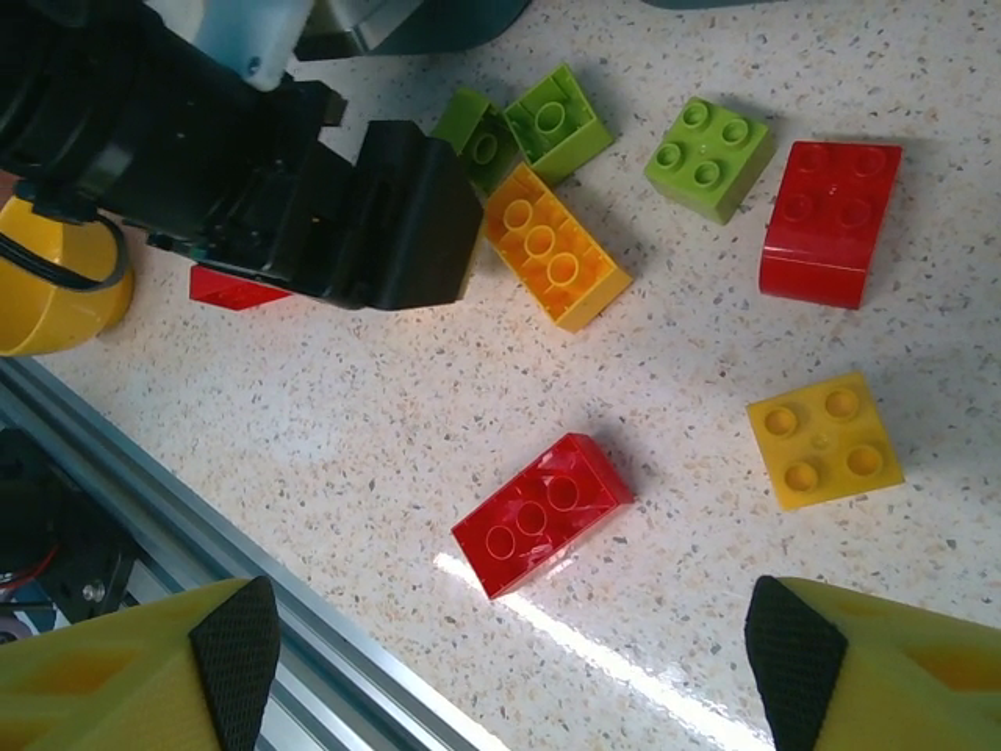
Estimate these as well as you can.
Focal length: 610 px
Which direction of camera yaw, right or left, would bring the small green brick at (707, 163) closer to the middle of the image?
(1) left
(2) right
2
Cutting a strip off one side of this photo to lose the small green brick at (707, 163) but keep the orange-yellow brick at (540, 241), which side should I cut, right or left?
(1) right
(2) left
1
